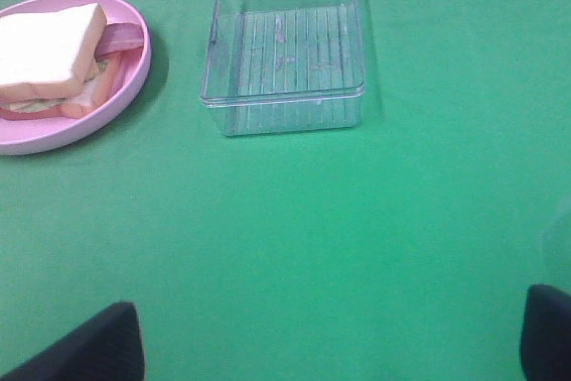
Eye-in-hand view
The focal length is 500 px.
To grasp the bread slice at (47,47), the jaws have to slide left.
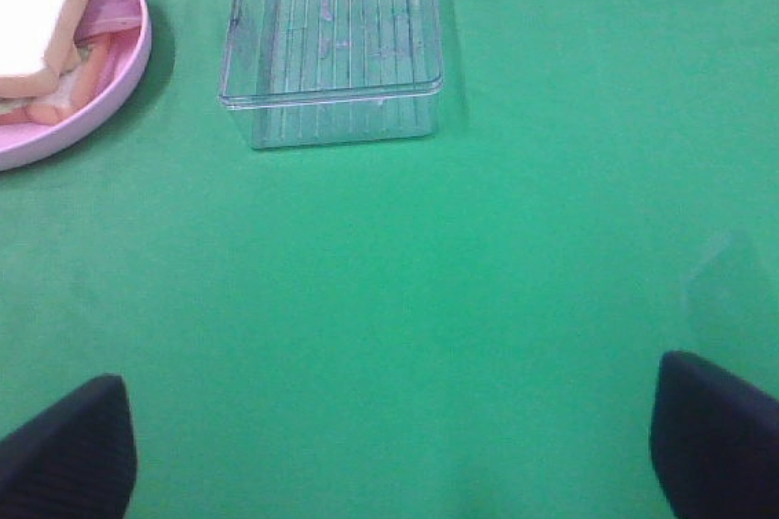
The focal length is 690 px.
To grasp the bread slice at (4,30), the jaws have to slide left.
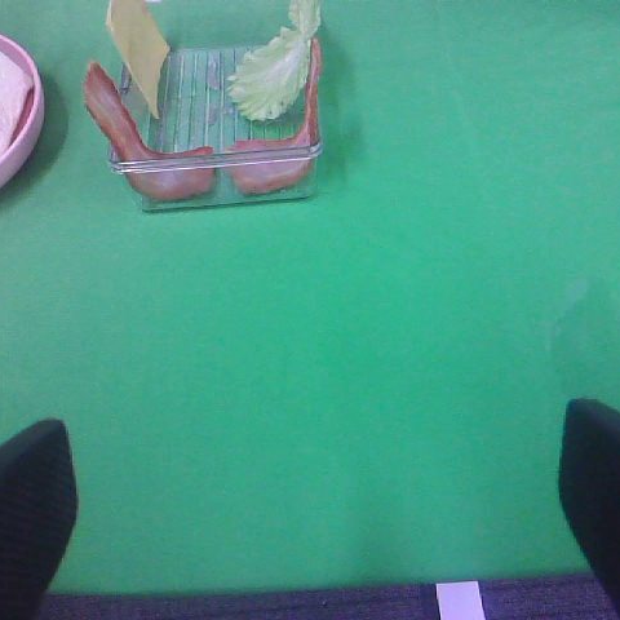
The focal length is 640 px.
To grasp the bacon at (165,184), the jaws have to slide left.
